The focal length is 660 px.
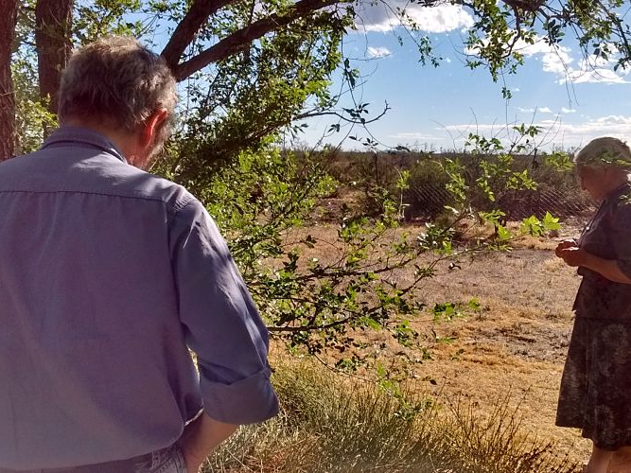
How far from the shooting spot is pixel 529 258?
46.8ft

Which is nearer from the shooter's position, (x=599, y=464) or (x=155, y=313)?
(x=155, y=313)

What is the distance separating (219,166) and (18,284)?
233 centimetres

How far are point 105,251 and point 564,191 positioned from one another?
21.7 metres

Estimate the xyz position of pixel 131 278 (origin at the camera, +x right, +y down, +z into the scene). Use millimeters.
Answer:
(-324, 74, 1164)

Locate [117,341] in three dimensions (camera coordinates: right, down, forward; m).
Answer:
(-0.35, 0.19, 1.17)

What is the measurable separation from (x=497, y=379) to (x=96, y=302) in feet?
21.0

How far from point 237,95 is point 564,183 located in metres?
19.6

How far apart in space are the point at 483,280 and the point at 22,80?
9946 mm

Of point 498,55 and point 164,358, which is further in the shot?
point 498,55

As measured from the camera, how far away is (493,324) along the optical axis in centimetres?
911

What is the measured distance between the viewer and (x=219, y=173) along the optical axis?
3504 mm

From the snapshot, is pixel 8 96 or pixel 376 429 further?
pixel 376 429

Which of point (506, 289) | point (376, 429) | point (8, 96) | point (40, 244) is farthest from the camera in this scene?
point (506, 289)

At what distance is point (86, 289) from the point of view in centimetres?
115

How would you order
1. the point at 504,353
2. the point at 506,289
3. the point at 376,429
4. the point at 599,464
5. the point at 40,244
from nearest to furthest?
the point at 40,244 < the point at 599,464 < the point at 376,429 < the point at 504,353 < the point at 506,289

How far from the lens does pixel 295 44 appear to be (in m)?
3.73

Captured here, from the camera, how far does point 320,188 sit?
3640mm

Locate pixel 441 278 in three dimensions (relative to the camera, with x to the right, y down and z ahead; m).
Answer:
(2.32, 0.78, 12.01)

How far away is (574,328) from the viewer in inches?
133

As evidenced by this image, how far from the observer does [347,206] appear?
3.44 metres

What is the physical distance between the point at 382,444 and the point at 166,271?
2.89m

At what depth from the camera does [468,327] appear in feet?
29.5
